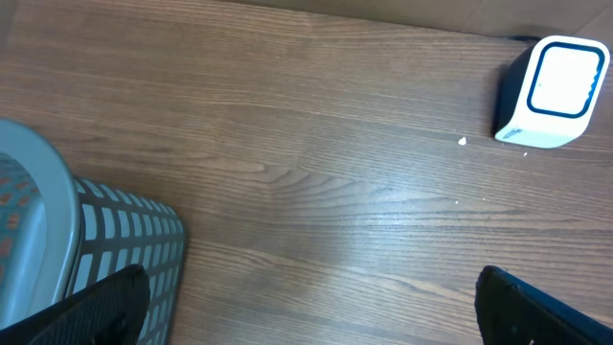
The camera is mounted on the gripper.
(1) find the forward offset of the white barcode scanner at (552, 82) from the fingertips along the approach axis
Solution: about 31.9 centimeters
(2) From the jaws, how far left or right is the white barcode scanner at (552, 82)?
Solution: 30.0 centimeters to the right
